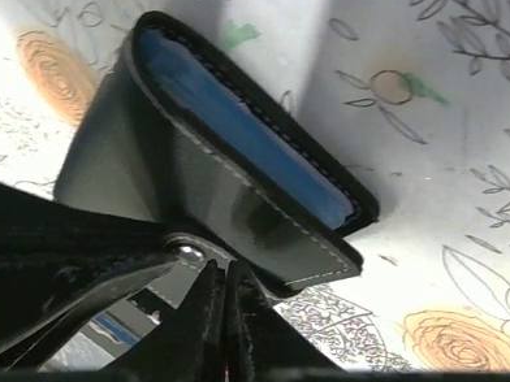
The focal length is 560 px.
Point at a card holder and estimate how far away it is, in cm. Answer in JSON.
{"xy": [191, 156], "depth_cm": 13.4}
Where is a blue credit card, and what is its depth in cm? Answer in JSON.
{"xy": [189, 83], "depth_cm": 13.0}
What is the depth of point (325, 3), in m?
0.104
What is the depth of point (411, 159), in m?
0.119
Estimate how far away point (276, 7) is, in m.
0.112
